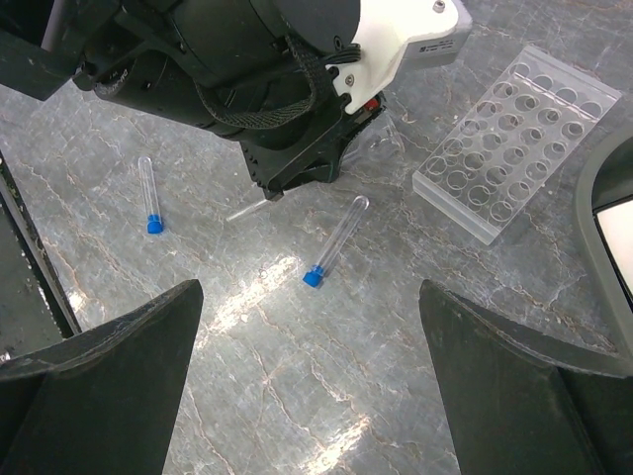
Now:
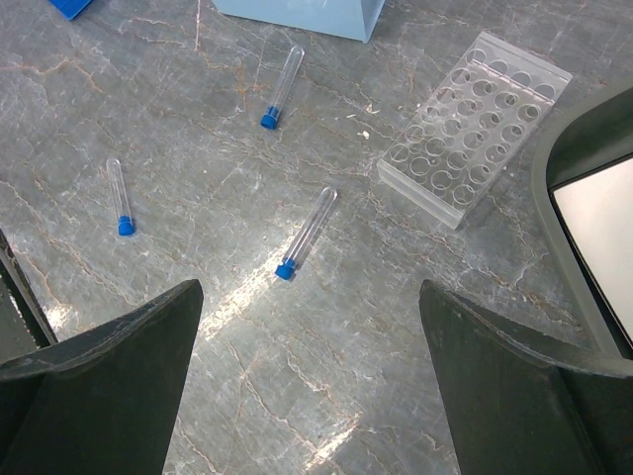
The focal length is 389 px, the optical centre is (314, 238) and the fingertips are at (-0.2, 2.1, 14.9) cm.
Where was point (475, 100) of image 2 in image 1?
[516, 115]
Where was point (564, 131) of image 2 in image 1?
[613, 151]
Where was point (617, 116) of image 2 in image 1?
out of view
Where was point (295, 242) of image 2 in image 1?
[324, 250]
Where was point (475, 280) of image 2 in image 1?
[507, 298]
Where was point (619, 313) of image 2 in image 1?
out of view
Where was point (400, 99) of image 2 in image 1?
[436, 110]
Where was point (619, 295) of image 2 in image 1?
out of view
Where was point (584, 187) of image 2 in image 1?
[627, 210]
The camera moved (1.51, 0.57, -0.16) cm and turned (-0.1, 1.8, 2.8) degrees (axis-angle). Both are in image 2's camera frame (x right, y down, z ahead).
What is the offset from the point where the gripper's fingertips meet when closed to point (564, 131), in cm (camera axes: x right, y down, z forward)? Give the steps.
Match in image 1: (613, 151)
Lens distortion: small
Without the rotation = (613, 151) rotated by (0.1, -1.8, -2.8) degrees = (590, 138)
Disparity in x = 590 - 564 = 26 px
Pixels from centre = 590 - 314 = 276 px
Depth = (focal length * move right - pixels from centre * move ahead) / disparity = (389 * 1.51 - 276 * (-0.16)) / 26 = (587.39 - (-44.16)) / 26 = 631.55 / 26 = 24.3 cm
Right of the camera ~ 15.8 cm
Down from the camera ~ -6.8 cm
Offset = (right, down, depth) - fingertips = (15.8, -6.8, 24.3) - (-0.2, 2.1, 14.9) = (16.0, -8.9, 9.4) cm
Would closing now pinch that exact spot? no
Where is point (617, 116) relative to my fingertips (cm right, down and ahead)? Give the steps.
Match in image 1: out of view, so can't triangulate
Estimated depth ~ 25.4 cm
Right of the camera ~ 20.1 cm
Down from the camera ~ -8.1 cm
Offset = (right, down, depth) - fingertips = (20.1, -8.1, 25.4) - (-0.2, 2.1, 14.9) = (20.3, -10.2, 10.5) cm
Would closing now pinch that exact spot? no
